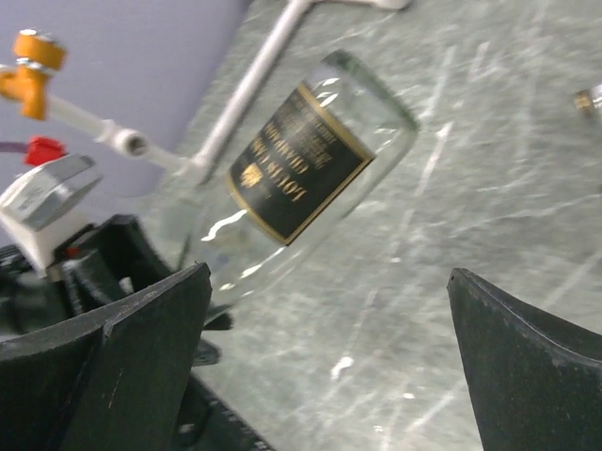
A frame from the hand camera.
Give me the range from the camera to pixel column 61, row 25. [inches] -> The camera is 24.9 inches from pixel column 61, row 25.
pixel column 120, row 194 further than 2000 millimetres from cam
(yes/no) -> no
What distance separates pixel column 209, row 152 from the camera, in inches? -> Pixel column 209, row 152 sits about 27.2 inches away.
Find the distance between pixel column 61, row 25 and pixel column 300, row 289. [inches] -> They're about 20.7 inches apart.
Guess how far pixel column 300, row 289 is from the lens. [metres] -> Depth: 0.521 metres.
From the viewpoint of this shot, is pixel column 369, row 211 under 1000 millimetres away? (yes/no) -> yes
